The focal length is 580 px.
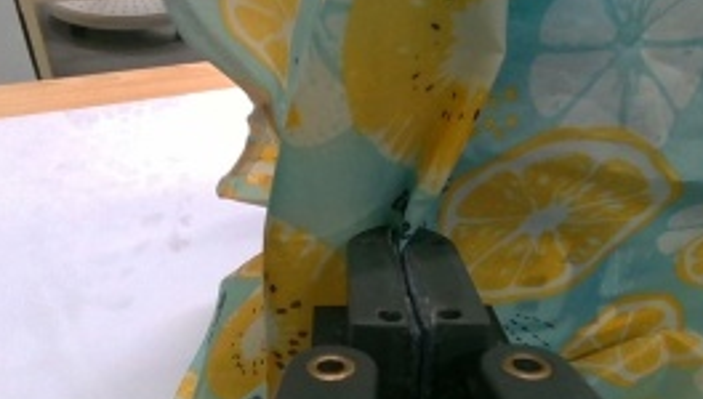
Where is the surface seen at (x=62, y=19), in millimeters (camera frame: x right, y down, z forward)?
(-977, -605, 1967)

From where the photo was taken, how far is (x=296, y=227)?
0.341ft

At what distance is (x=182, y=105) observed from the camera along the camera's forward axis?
480mm

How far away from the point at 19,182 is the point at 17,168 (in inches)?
0.66

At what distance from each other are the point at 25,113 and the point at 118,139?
10.4 centimetres

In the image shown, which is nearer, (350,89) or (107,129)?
(350,89)

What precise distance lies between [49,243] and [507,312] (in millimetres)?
289

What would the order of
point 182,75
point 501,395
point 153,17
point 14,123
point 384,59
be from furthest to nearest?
point 153,17 → point 182,75 → point 14,123 → point 384,59 → point 501,395

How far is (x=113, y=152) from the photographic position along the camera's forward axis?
1.363 ft

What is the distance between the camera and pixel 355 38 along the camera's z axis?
89 mm

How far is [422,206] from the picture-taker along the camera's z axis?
0.104 metres

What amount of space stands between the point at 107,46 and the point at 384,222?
198.1cm

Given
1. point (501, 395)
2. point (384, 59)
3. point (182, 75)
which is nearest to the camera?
point (501, 395)

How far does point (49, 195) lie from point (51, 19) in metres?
1.877

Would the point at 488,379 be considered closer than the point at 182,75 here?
Yes

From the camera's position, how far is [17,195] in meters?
0.368

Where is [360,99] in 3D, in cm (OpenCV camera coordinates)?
(0.1, -1.6, 9.3)

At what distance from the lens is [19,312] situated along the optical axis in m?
0.295

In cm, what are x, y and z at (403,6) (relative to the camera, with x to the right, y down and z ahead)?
(0.8, -2.8, 8.7)

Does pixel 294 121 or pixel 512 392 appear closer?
pixel 512 392

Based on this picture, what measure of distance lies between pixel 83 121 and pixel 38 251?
147 mm

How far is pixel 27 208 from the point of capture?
1.176 ft

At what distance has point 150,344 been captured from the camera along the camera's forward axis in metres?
0.289
